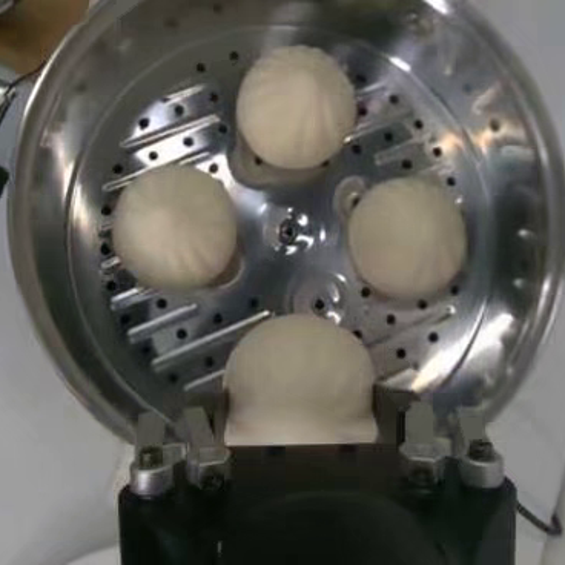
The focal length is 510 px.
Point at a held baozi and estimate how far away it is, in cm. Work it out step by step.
Location: (298, 381)
Endpoints: (224, 379), (373, 379)
Apparent span = 373 − 224 = 149 px
Physical span ≈ 7.0 cm
Depth = focal length × physical span ÷ apparent span = 510 × 7.0 ÷ 149 = 24.0 cm
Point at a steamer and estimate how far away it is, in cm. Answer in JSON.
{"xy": [533, 185], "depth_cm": 29.3}
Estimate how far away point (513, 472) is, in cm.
47.9
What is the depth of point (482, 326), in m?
0.321
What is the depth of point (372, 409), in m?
0.234
